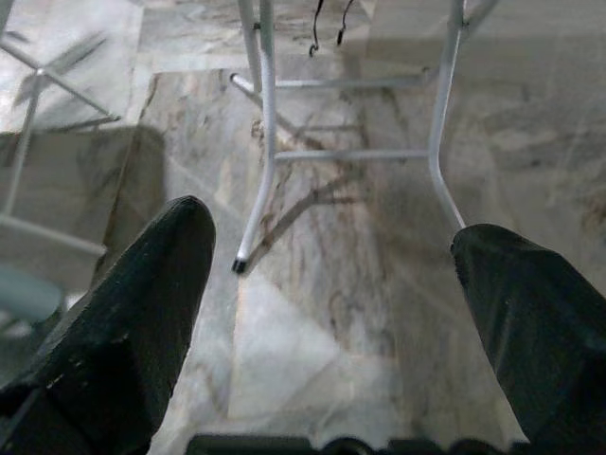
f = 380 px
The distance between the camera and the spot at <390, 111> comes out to 103.1 centimetres.
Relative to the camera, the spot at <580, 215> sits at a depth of 87.1 centimetres.
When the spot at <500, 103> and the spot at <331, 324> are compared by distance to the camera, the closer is the spot at <331, 324>.
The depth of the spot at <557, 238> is 84.4 centimetres.
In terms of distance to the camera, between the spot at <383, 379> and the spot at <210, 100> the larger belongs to the spot at <210, 100>.
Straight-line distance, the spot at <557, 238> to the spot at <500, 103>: 40.6 centimetres.
